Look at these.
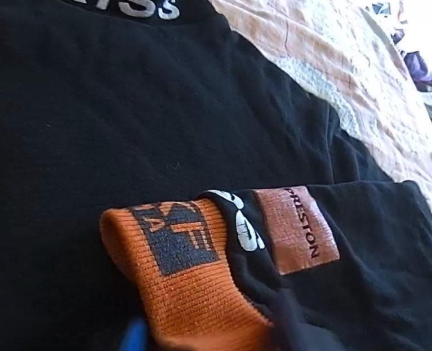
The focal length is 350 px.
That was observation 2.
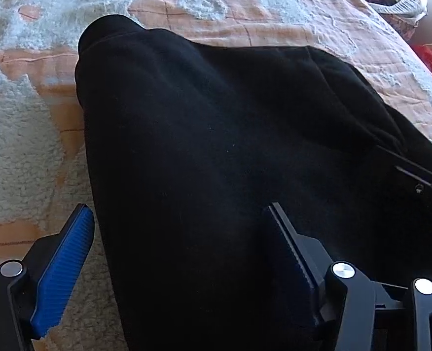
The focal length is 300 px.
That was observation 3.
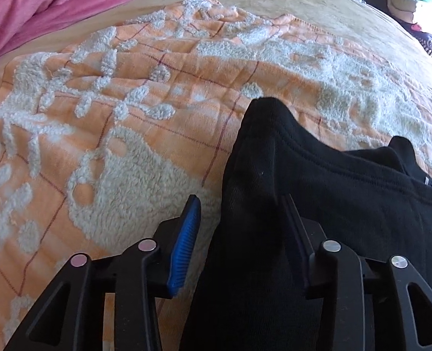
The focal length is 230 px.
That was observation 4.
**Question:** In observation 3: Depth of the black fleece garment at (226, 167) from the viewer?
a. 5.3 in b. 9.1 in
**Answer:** a

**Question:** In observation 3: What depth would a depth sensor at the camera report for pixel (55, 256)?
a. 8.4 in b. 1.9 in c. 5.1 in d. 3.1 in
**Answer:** d

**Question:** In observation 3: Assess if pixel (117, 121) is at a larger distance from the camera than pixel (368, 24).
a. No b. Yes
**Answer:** a

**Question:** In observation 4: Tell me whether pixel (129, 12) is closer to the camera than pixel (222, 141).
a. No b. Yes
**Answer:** a

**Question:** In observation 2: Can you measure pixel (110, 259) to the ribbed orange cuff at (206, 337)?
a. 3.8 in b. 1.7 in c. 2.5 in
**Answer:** b

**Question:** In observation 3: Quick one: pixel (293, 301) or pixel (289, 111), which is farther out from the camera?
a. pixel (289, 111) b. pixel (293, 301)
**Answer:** a

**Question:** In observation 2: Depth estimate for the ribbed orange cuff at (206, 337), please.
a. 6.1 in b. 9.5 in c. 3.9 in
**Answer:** c

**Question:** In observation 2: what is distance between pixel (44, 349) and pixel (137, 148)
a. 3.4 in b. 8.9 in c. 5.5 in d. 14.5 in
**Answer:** a

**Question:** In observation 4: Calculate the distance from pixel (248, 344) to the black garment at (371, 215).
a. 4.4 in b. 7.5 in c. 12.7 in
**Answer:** a

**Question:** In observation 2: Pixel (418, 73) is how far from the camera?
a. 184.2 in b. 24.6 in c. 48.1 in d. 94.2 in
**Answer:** c

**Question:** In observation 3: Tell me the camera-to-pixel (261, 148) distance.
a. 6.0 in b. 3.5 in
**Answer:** a

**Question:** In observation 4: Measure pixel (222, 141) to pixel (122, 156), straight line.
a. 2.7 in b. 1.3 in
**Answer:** a

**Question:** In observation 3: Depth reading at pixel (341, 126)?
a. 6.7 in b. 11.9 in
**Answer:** a

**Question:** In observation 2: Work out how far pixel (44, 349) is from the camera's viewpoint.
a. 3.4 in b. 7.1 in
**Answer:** a

